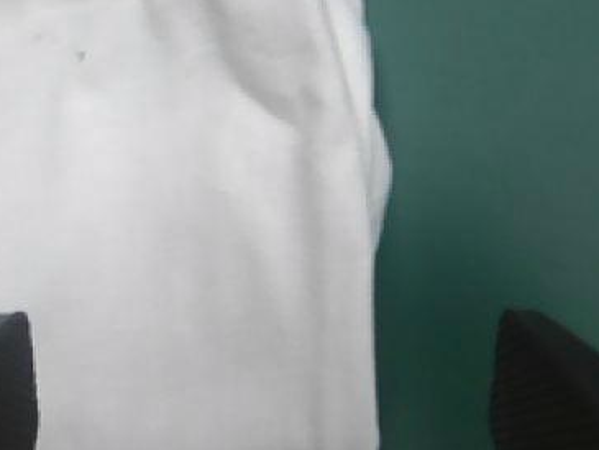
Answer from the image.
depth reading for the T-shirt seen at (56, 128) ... 243mm
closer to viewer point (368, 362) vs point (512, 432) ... point (512, 432)
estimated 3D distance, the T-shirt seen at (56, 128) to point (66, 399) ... 80mm
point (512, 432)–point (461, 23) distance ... 145mm
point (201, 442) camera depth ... 232mm
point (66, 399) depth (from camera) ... 238mm
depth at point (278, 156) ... 228mm
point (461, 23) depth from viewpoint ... 233mm
